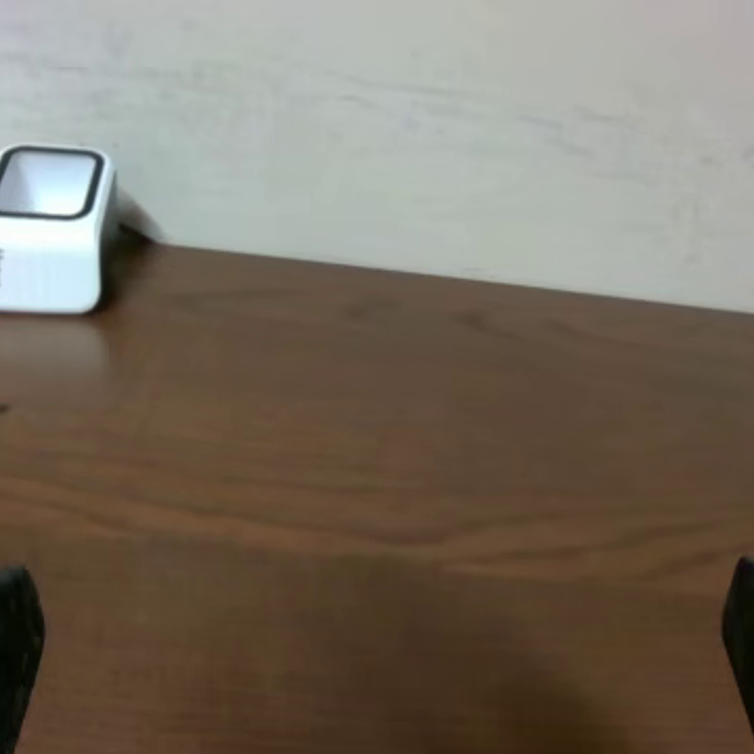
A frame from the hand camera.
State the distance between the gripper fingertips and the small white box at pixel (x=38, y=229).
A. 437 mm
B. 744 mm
A.
